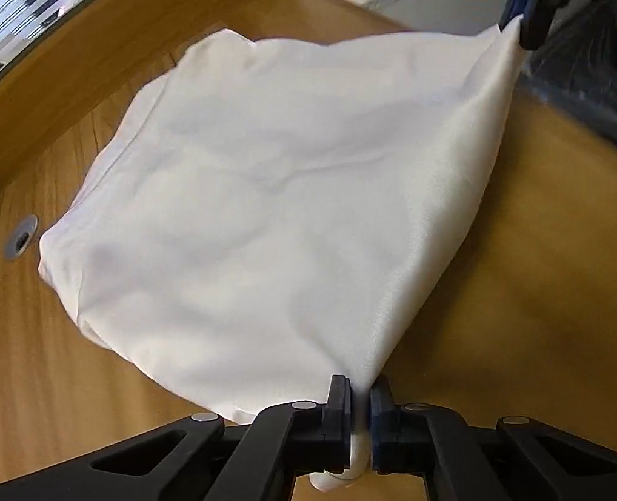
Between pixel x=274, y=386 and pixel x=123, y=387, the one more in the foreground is pixel x=274, y=386.
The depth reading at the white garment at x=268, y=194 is 238 mm.
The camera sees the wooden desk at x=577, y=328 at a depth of 163 mm.
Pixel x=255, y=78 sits 319 mm from the camera.
